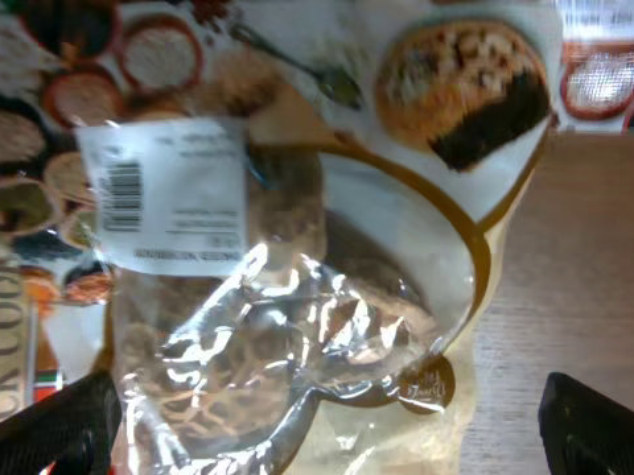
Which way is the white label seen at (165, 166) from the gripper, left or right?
For the white label seen at (165, 166), it's left.
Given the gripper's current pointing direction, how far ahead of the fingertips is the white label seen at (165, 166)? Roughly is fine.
About 4 cm, forward only.
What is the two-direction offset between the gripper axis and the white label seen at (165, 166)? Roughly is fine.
It's 4 cm left and 4 cm up in the gripper's frame.
